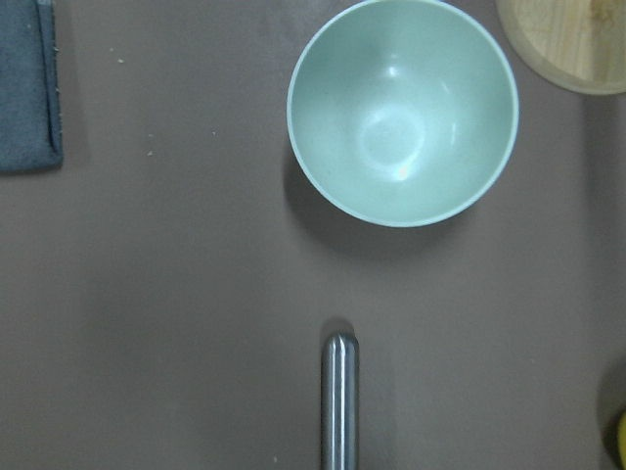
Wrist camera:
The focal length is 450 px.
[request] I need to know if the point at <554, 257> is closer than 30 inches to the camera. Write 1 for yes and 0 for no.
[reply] 1
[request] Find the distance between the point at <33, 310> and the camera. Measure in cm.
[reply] 31.6 centimeters
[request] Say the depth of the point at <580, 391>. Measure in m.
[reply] 0.320 meters
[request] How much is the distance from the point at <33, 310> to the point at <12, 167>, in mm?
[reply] 100 millimeters
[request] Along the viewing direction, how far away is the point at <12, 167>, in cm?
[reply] 30.9 centimeters
